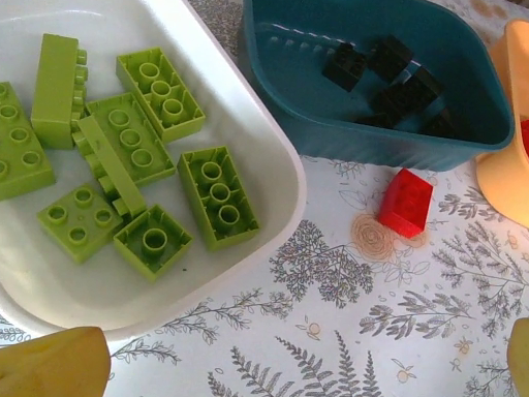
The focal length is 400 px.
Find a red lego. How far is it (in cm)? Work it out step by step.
Pixel: (405, 205)
Opposite edges: (396, 232), (419, 177)
Size in pixels = sqrt((419 - 396)^2 + (232 - 177)^2) = 60 px
True size ≈ 5.0 cm
Distance = focal length * true size / size in pixels = 400 * 5.0 / 60 = 33.3 cm
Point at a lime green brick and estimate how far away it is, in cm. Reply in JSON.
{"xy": [12, 163], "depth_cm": 21.6}
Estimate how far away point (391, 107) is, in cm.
36.3
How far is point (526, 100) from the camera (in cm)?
50.1
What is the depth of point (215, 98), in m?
0.272
